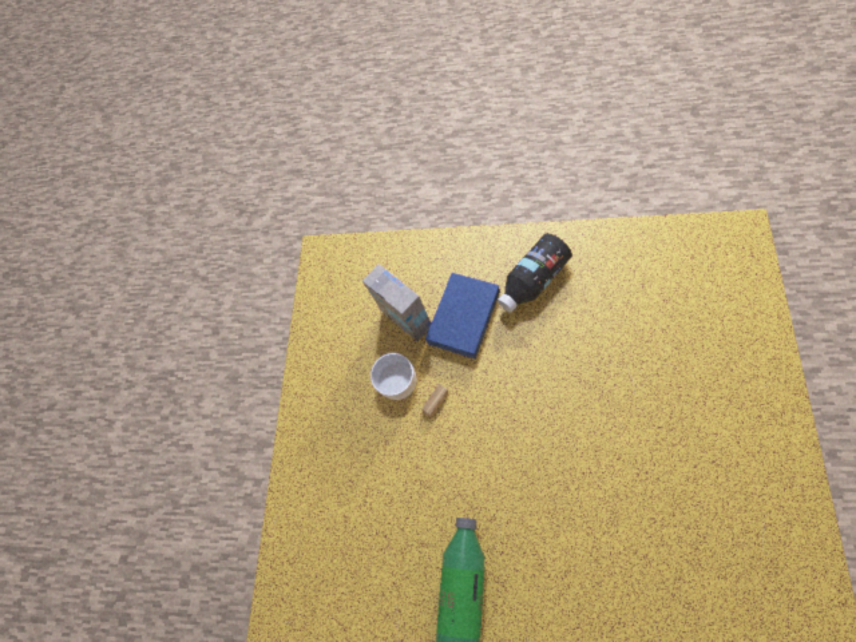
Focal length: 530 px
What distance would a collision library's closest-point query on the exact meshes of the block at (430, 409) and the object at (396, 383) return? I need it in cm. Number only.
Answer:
3.1
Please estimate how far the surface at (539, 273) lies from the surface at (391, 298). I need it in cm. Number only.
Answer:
24.3
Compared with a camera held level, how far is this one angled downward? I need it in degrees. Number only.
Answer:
66
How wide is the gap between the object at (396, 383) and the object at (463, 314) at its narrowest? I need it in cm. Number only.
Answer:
4.5
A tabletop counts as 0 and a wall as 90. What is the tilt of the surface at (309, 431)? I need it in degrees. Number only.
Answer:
0
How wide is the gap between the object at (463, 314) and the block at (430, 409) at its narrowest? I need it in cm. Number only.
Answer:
6.1
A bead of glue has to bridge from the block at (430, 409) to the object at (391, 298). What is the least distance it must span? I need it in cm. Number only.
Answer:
8.8
